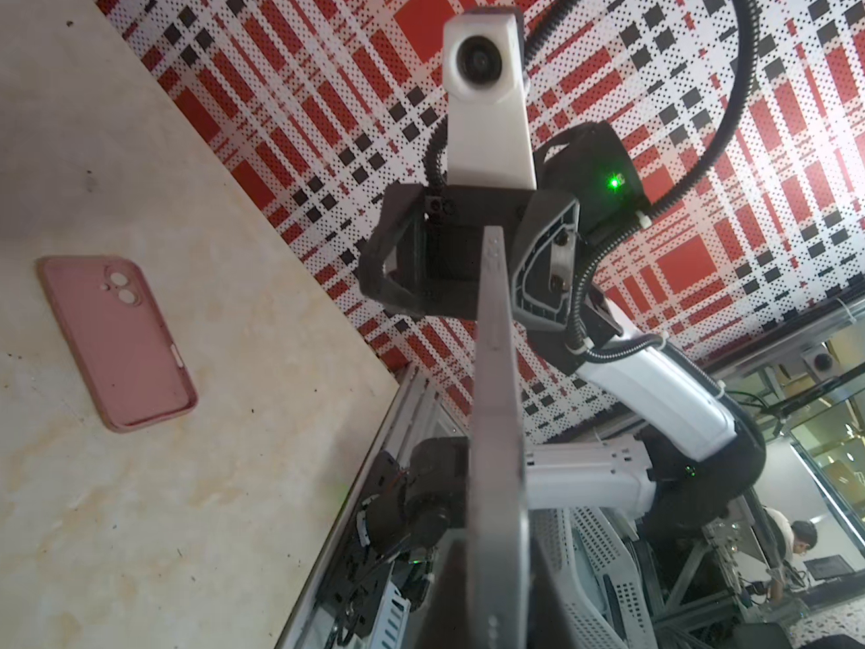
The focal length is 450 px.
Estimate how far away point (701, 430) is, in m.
0.425
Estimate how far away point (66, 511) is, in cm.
30.5
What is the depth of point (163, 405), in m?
0.391
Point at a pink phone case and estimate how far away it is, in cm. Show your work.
Location: (104, 306)
Opposite edges: (81, 256), (157, 422)
Size in pixels = sqrt((157 - 81)**2 + (422 - 256)**2) = 183 px
Physical size ~ 15.4 cm
Depth = focal length * physical size / size in pixels = 450 * 15.4 / 183 = 37.9 cm
